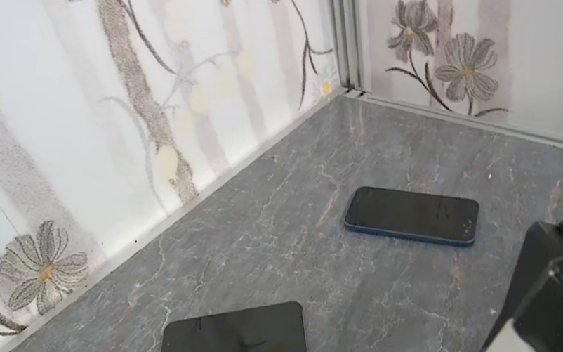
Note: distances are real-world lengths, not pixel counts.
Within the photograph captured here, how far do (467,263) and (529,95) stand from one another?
1.114 feet

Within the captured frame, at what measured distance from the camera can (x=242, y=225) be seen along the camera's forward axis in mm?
603

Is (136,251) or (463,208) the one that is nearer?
(463,208)

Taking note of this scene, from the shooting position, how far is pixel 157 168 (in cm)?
65.9

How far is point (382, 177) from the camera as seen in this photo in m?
0.629

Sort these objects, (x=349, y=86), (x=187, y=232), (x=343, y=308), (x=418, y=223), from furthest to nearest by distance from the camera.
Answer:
1. (x=349, y=86)
2. (x=187, y=232)
3. (x=418, y=223)
4. (x=343, y=308)

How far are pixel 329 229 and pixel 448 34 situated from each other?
37.4cm

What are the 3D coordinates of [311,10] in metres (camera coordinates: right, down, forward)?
(0.050, -0.252, 0.821)

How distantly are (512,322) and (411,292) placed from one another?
352mm

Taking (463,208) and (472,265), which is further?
(463,208)

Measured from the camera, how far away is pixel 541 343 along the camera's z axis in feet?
0.402

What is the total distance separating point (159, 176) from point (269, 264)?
0.223 metres

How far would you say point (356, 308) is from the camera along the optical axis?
1.528ft

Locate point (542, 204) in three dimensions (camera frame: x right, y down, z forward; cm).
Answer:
(29.7, 3.3, 53.6)

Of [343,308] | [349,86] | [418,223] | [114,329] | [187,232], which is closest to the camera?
[343,308]

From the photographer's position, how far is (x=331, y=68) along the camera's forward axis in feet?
2.921

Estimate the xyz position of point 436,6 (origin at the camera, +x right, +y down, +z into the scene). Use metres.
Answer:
(0.235, -0.232, 0.744)

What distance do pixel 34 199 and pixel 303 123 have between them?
1.356 ft

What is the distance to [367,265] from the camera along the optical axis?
20.05 inches

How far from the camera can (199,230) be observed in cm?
61.0

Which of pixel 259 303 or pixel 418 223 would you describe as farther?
pixel 418 223

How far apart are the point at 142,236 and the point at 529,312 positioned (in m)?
0.591

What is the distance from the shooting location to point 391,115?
0.749 meters
